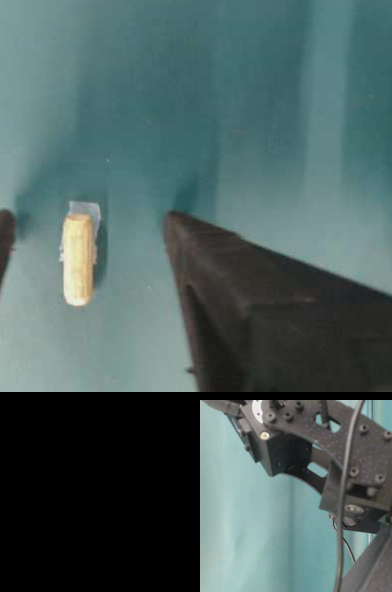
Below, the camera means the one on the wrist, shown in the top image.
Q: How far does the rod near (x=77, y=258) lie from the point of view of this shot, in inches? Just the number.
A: 6.9
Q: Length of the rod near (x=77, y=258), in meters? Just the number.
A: 0.026
